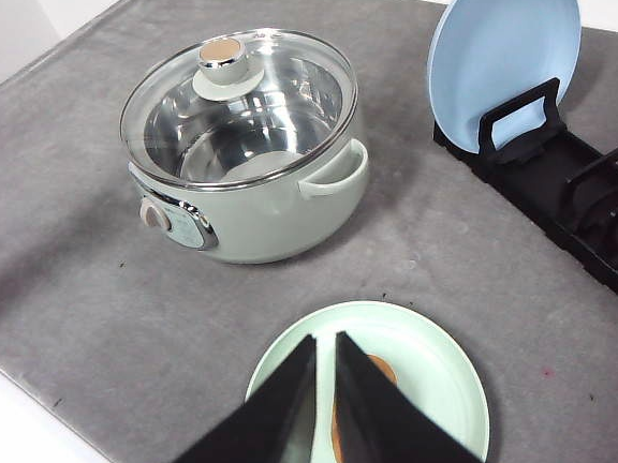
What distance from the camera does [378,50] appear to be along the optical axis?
2.422 ft

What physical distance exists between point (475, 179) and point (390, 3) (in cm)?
41.8

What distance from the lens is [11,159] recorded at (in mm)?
715

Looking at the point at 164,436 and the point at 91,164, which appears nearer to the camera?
the point at 164,436

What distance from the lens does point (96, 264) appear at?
1.868ft

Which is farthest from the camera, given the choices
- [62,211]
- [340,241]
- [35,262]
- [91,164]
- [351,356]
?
[91,164]

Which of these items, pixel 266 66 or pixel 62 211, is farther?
pixel 62 211

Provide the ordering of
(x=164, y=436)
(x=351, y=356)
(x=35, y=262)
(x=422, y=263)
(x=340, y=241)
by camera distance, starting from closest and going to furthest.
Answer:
(x=351, y=356), (x=164, y=436), (x=422, y=263), (x=340, y=241), (x=35, y=262)

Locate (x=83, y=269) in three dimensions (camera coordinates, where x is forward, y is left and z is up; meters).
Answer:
(0.568, 0.259, -0.044)

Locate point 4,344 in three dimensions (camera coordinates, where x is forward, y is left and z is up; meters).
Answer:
(0.522, 0.319, -0.119)

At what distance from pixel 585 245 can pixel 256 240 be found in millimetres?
312

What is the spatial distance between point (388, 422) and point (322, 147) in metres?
0.377

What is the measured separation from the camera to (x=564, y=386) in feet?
1.326

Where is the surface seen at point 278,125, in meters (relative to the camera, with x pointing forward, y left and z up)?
(0.596, 0.037, 0.130)

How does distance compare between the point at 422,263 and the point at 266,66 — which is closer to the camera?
the point at 422,263

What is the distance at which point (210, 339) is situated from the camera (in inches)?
19.14

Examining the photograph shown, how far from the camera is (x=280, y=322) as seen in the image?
0.486 m

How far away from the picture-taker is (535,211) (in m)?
0.498

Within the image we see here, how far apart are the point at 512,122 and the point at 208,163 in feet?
1.183

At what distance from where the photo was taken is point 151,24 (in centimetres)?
89.7

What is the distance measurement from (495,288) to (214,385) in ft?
0.933

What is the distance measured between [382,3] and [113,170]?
515mm

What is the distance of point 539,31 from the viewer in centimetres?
53.1
